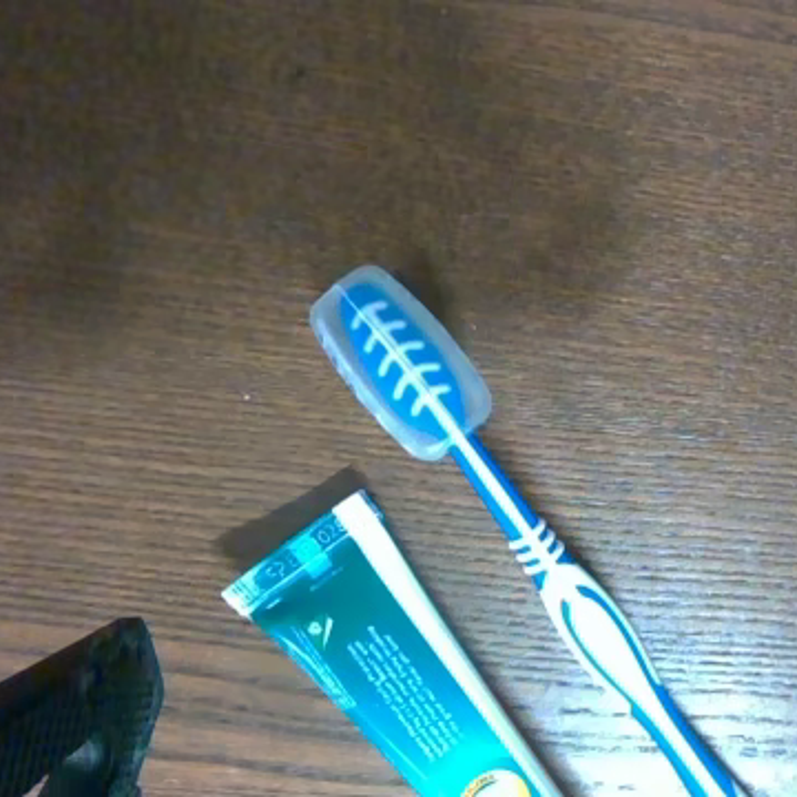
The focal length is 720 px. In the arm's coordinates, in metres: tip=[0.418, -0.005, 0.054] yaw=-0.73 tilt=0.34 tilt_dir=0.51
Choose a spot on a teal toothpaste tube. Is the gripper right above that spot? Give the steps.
Teal toothpaste tube: pixel (335, 598)
Where the gripper would land: (471, 527)
Error right in the image ~ -0.028 m
Error up in the image ~ -0.012 m
Image right, in the arm's axes = (cos(yaw), sin(yaw)) = (cos(-0.73), sin(-0.73)) = (0.745, -0.667)
Image up, in the arm's axes = (-sin(yaw), cos(yaw)) = (0.667, 0.745)
Move = error right * image right + error up * image up = -0.028 * (0.745, -0.667) + (-0.012) * (0.667, 0.745) = (-0.029, 0.010) m
Goal = tip + move = (0.418, -0.005) + (-0.029, 0.010) = (0.389, 0.005) m
Length of the move = sqrt((-0.029)**2 + 0.010**2) = 0.031 m
Lined up (within 0.02 m)? 0.031 >= 0.02, so no
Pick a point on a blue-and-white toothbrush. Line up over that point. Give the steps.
Blue-and-white toothbrush: pixel (408, 373)
Where the gripper would land: (471, 527)
Error right in the image ~ -0.012 m
Error up in the image ~ 0.035 m
Image right, in the arm's axes = (cos(yaw), sin(yaw)) = (cos(-0.73), sin(-0.73)) = (0.745, -0.667)
Image up, in the arm's axes = (-sin(yaw), cos(yaw)) = (0.667, 0.745)
Move = error right * image right + error up * image up = -0.012 * (0.745, -0.667) + 0.035 * (0.667, 0.745) = (0.014, 0.034) m
Goal = tip + move = (0.418, -0.005) + (0.014, 0.034) = (0.432, 0.029) m
Length of the move = sqrt(0.014**2 + 0.034**2) = 0.037 m
Lined up already (within 0.02 m)? 0.037 >= 0.02, so no
